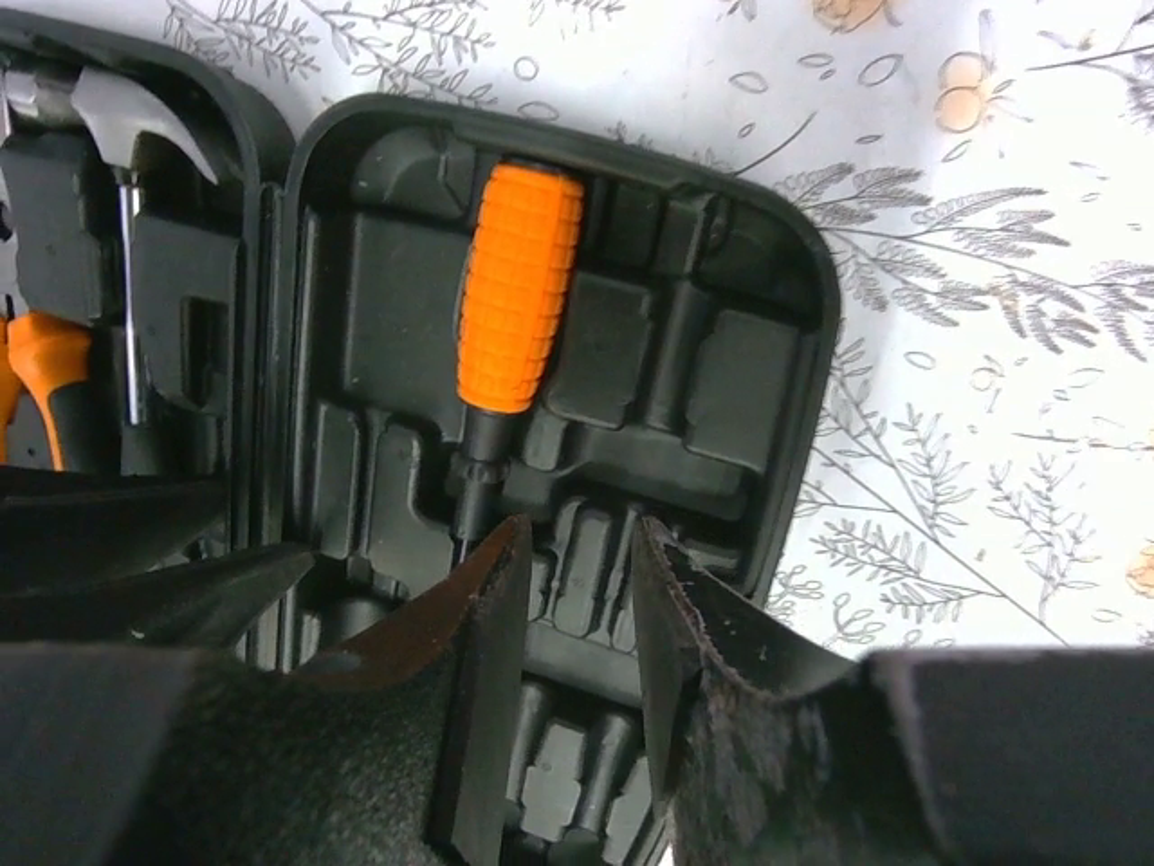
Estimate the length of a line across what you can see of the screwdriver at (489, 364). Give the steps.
Physical size ≈ 2.1 cm
Opposite edges: (458, 358), (541, 374)
Size in pixels = √((541 − 458)² + (374 − 358)²) = 85 px
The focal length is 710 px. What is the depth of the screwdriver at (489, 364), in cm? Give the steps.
Distance = focal length × physical size / size in pixels = 710 × 2.1 / 85 = 17.5 cm
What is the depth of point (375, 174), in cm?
18.4
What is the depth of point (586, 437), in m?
0.198
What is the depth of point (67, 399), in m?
0.219
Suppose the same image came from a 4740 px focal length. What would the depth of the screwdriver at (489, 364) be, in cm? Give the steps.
Distance = focal length × physical size / size in pixels = 4740 × 2.1 / 85 = 117.1 cm
